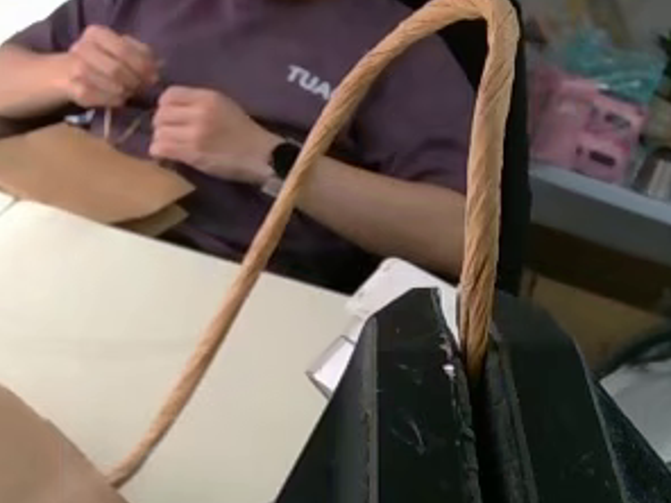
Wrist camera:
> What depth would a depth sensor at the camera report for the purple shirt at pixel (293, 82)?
36.8 inches
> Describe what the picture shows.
A black gripper holds a looped, twisted tan cord above a pale table while a person seated across from it works with their hands on a brown paper item.
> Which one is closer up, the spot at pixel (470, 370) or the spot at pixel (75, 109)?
the spot at pixel (470, 370)
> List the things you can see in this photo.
A twisted tan cord, black gripper jaws, a pale tabletop, brown paper items, a small white object, a person wearing a dark shirt and a watch, and some pink items in the background.
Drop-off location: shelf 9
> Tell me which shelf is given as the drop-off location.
The drop-off location is shelf 9.
